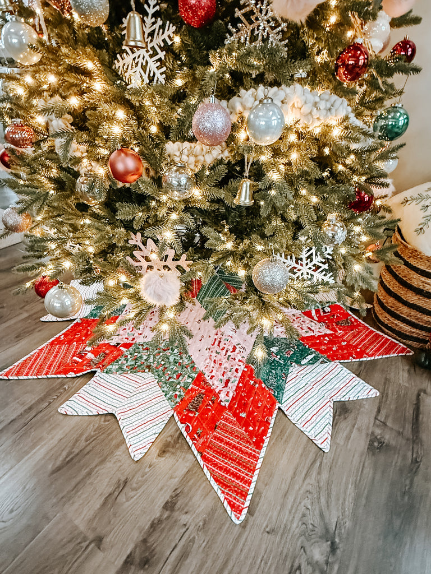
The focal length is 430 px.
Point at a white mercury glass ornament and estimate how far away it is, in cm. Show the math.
Location: (265, 121)
Edges: (262, 144), (267, 88)
Span in pixels = sqrt((267 - 262)^2 + (144 - 88)^2) = 56 px
Actual span: about 9.1 cm
Depth = focal length * actual span / span in pixels = 430 * 9.1 / 56 = 69.9 cm
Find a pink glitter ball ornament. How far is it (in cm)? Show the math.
Location: (211, 123)
Edges: (211, 96), (212, 145)
Span in pixels = sqrt((212 - 211)^2 + (145 - 96)^2) = 49 px
Actual span: about 8.1 cm
Depth = focal length * actual span / span in pixels = 430 * 8.1 / 49 = 71.1 cm
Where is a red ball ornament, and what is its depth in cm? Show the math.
Location: (352, 63)
Edges: (340, 80), (363, 45)
Span in pixels = sqrt((363 - 340)^2 + (80 - 45)^2) = 42 px
Actual span: about 7.1 cm
Depth = focal length * actual span / span in pixels = 430 * 7.1 / 42 = 72.7 cm
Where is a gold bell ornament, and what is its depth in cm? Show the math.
Location: (245, 188)
Edges: (243, 206), (247, 156)
Span in pixels = sqrt((247 - 243)^2 + (206 - 156)^2) = 50 px
Actual span: about 9.4 cm
Depth = focal length * actual span / span in pixels = 430 * 9.4 / 50 = 80.8 cm
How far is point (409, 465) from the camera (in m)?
0.97
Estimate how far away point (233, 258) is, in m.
0.92
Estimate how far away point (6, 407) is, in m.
1.06
